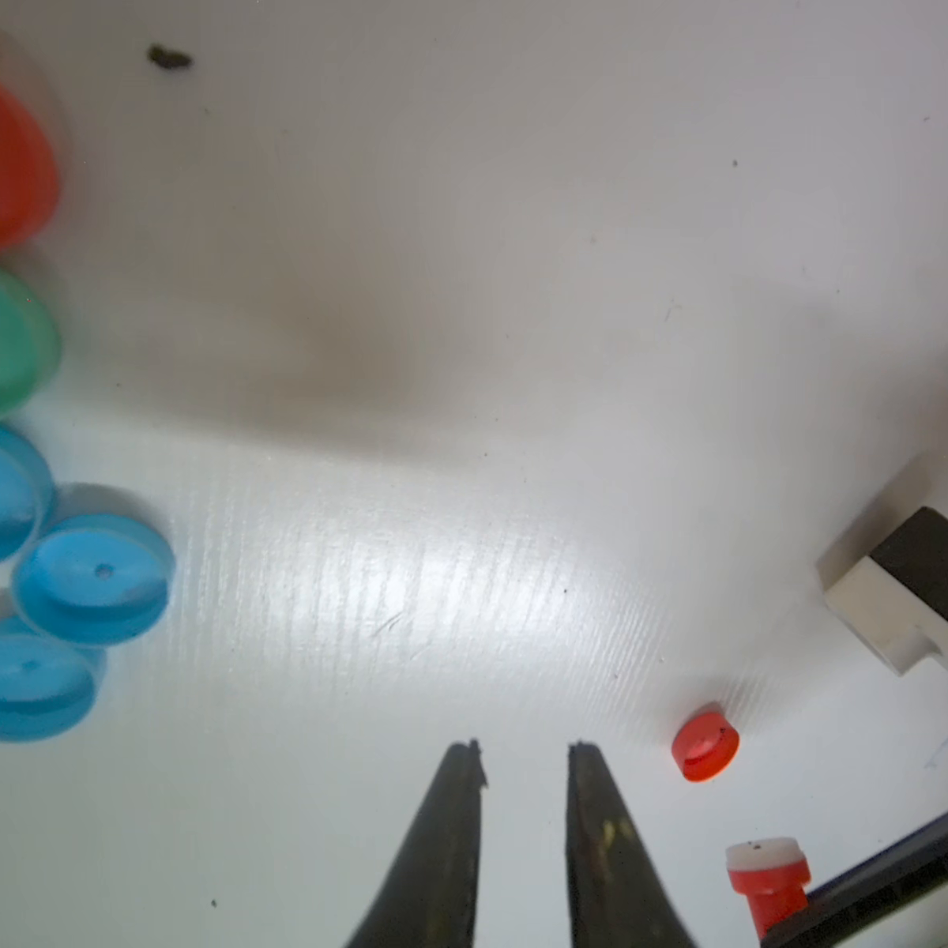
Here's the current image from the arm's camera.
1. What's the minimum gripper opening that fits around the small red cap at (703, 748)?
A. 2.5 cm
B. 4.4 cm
A
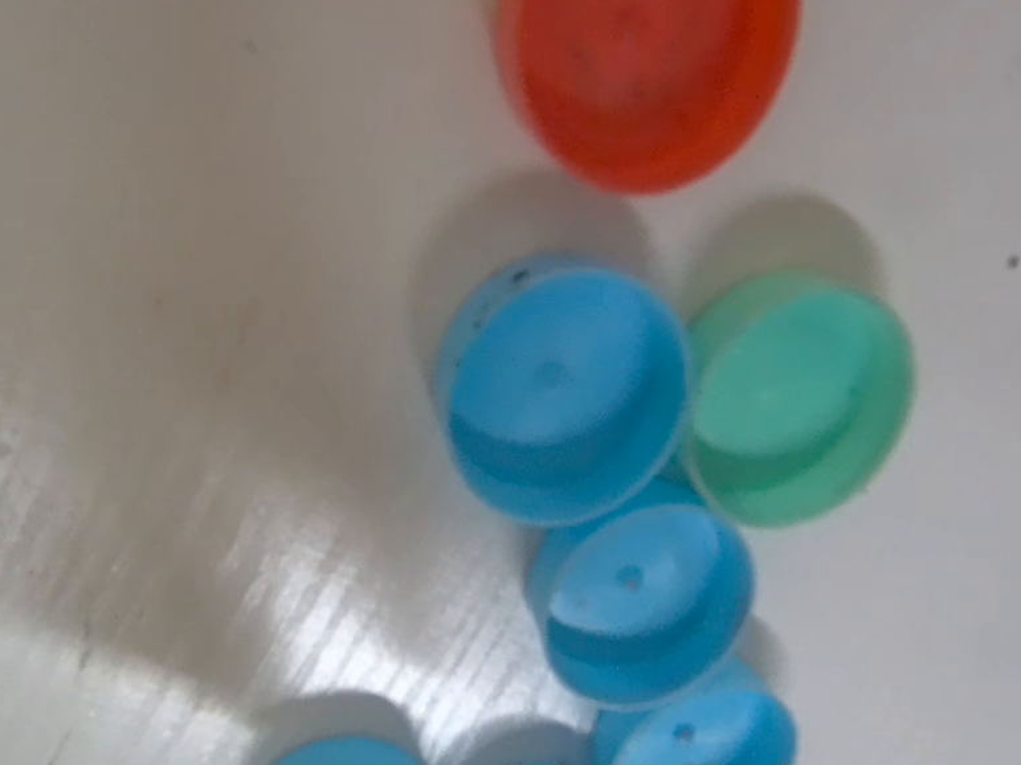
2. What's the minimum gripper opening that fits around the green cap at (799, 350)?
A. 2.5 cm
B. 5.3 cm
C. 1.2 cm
A
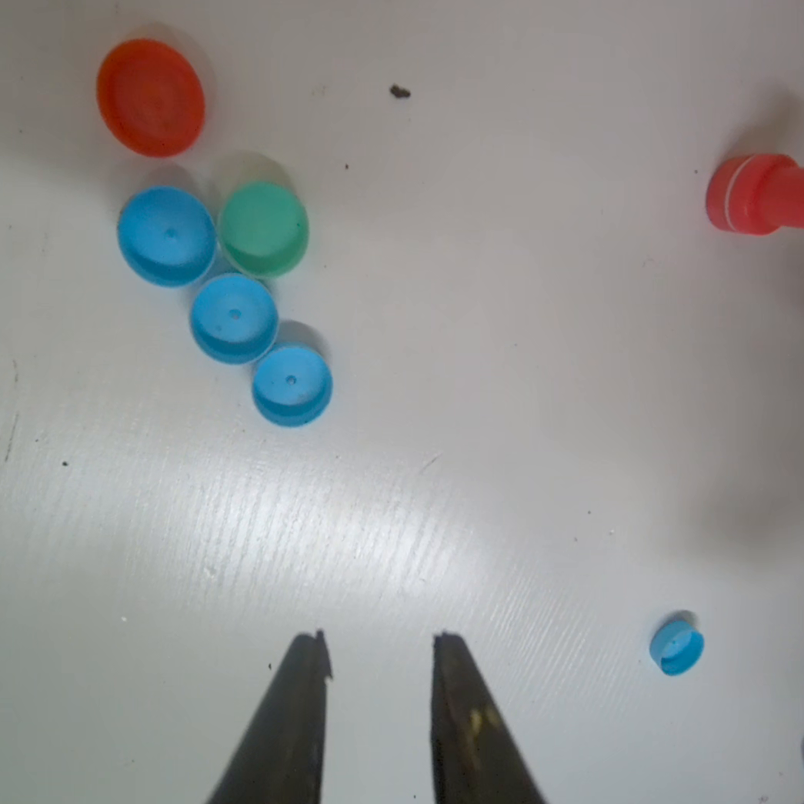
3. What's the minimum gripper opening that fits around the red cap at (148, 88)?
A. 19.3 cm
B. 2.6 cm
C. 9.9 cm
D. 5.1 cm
B
